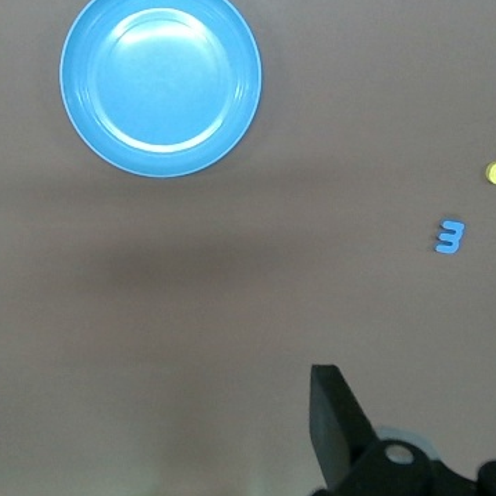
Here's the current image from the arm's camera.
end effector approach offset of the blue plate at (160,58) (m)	0.39
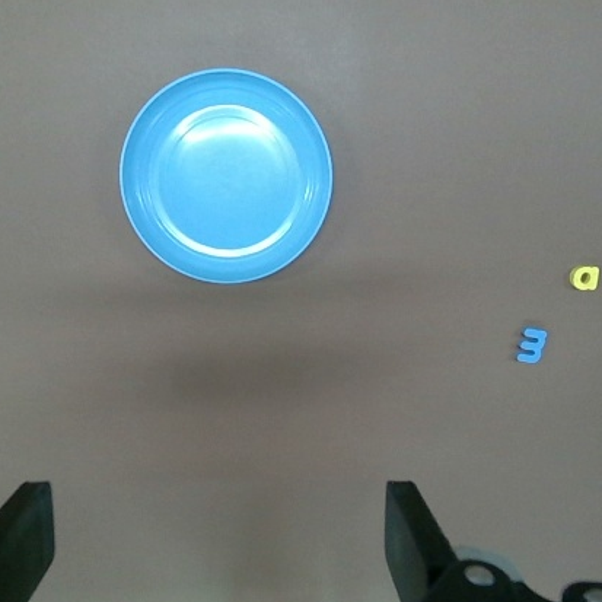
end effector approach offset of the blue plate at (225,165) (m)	0.39
